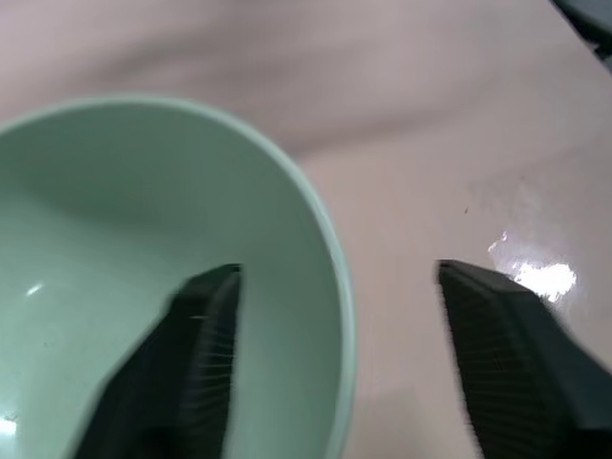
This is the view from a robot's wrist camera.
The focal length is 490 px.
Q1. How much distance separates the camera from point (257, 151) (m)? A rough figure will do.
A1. 0.11

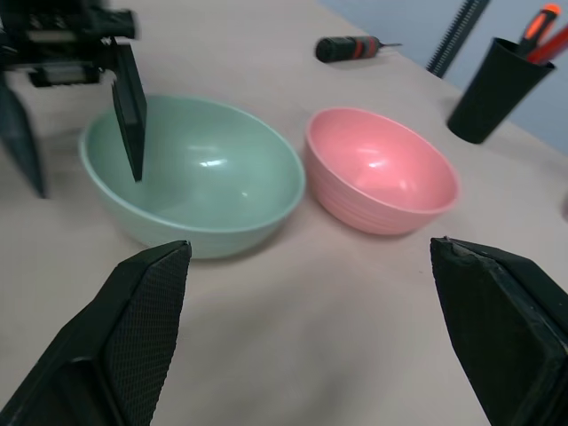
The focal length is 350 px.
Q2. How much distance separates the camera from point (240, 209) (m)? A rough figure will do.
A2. 0.27

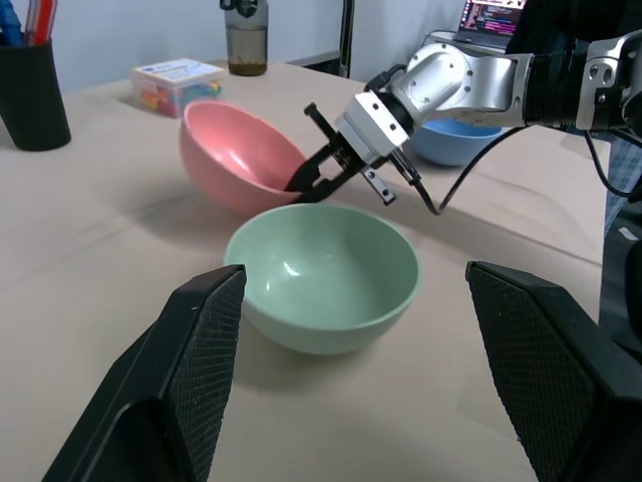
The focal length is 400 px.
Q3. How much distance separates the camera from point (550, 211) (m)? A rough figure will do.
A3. 0.45

